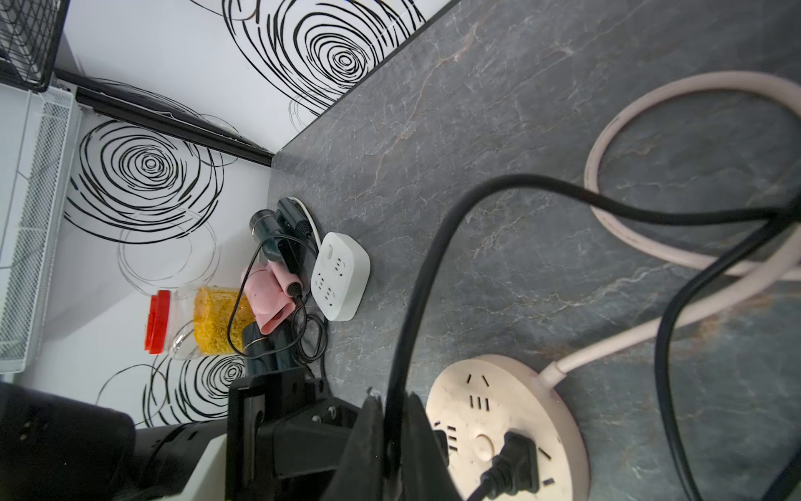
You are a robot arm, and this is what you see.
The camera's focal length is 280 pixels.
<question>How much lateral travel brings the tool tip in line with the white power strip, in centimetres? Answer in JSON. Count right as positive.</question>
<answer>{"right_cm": -7.0}</answer>
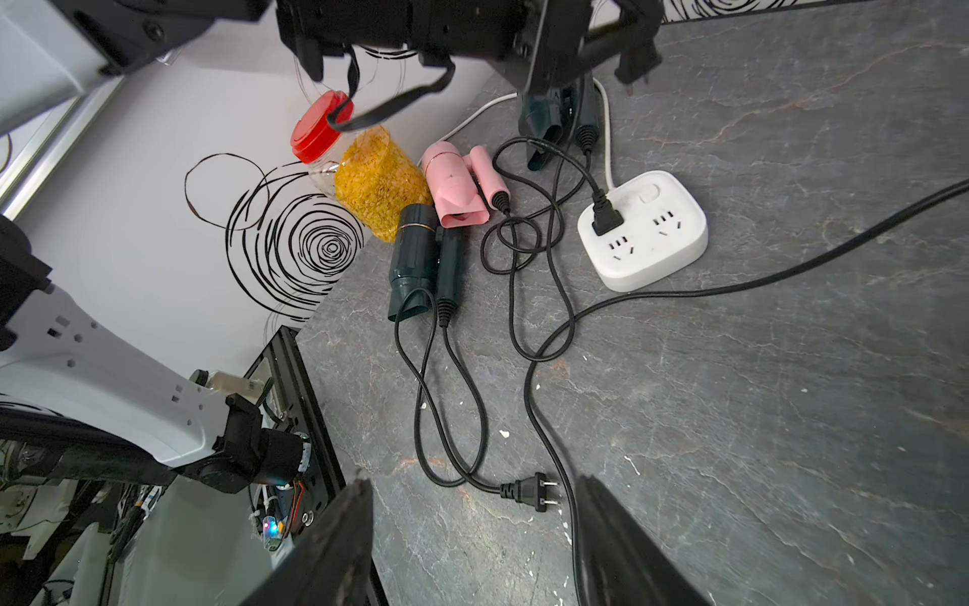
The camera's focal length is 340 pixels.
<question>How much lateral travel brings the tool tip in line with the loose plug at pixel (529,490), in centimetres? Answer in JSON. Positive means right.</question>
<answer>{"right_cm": 4.4}</answer>
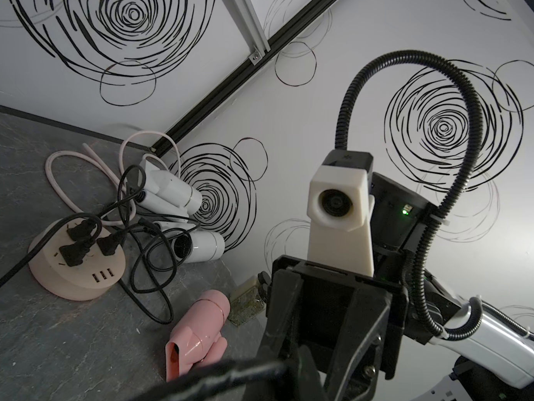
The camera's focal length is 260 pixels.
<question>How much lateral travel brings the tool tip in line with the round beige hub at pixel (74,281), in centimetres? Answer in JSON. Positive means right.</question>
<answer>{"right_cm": -25.9}</answer>
